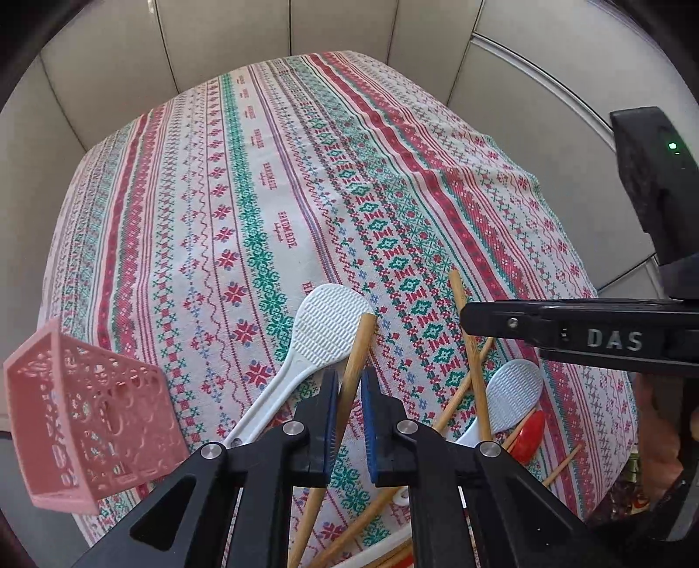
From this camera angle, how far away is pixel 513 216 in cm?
22.3

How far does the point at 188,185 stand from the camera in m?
0.213

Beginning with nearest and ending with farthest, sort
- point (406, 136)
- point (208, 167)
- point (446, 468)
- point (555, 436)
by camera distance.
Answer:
1. point (446, 468)
2. point (555, 436)
3. point (208, 167)
4. point (406, 136)

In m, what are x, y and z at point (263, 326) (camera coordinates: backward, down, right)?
(-0.169, 0.013, -0.057)

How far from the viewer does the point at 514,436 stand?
153mm

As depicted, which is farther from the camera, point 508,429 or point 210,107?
point 210,107

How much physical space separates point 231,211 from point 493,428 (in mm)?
268

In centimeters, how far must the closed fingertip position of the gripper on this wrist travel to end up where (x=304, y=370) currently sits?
4.0

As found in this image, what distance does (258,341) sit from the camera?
166 mm

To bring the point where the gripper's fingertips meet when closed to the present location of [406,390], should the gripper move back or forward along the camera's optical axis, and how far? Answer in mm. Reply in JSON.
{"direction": "forward", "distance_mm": 33}

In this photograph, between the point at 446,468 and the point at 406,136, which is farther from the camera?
the point at 406,136

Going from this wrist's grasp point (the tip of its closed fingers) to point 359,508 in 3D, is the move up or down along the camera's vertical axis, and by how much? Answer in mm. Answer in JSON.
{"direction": "down", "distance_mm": 93}

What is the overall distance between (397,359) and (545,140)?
0.711 m

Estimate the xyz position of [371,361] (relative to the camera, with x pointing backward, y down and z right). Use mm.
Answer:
(-168, 34, 13)

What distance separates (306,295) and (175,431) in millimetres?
128

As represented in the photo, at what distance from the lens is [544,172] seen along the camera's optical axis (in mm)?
515

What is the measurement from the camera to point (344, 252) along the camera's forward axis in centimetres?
19.2

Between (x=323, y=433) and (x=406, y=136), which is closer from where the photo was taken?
(x=323, y=433)

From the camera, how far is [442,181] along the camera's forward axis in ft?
0.735

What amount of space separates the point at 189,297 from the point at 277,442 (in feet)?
0.476

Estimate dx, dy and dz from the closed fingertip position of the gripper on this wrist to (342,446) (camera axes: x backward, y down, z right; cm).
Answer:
(-1.9, 5.0, -0.5)

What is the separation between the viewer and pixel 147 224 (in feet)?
0.637

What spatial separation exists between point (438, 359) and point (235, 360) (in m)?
0.133

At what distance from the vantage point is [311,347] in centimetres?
16.3

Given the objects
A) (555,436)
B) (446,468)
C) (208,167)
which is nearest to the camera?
(446,468)

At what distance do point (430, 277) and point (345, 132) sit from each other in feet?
0.624

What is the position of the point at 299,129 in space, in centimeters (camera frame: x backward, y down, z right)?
(-24.6, -19.4, -5.7)
